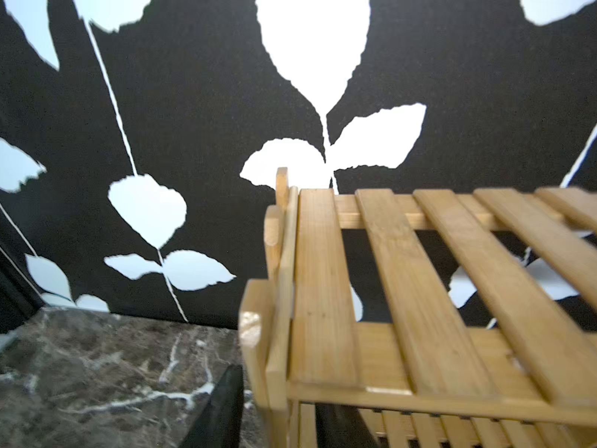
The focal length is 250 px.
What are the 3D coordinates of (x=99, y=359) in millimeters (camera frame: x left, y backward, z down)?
(298, -342, 188)

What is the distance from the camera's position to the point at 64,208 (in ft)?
0.99

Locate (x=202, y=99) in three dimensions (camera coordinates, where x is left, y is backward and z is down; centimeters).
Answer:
(8.9, -22.3, -10.5)

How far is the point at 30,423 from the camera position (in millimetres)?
277

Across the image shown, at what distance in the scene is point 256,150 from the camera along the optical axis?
0.24 meters

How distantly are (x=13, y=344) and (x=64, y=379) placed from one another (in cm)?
13.5

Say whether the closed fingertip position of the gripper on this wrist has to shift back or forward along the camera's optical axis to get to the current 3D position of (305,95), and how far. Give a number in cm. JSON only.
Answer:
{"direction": "forward", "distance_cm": 12.3}

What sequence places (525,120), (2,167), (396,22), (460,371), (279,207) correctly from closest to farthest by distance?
(460,371)
(279,207)
(396,22)
(525,120)
(2,167)

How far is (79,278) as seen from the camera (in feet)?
1.23

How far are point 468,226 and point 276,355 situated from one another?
0.10 meters

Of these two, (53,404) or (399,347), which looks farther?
(53,404)

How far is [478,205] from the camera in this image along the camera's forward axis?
0.13 meters

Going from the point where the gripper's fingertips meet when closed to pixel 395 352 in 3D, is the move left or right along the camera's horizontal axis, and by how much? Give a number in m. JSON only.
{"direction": "right", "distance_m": 0.035}

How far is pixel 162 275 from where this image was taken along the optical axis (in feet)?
1.16

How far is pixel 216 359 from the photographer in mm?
349

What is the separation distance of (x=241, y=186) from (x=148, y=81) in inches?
4.77

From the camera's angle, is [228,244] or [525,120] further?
[228,244]

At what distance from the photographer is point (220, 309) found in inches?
15.09

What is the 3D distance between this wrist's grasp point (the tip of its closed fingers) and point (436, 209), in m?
0.10

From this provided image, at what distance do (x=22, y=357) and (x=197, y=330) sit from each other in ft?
0.88

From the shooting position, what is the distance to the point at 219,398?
7.1 cm

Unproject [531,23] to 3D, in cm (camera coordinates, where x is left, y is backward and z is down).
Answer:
(-15.3, -18.5, -12.4)

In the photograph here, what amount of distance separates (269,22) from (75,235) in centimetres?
35.9

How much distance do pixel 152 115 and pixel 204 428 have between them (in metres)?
0.26

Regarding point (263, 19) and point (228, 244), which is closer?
point (263, 19)

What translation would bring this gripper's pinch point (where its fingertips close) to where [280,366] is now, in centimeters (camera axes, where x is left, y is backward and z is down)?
(-0.4, 3.0, -1.9)

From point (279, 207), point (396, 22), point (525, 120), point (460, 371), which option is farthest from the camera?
point (525, 120)
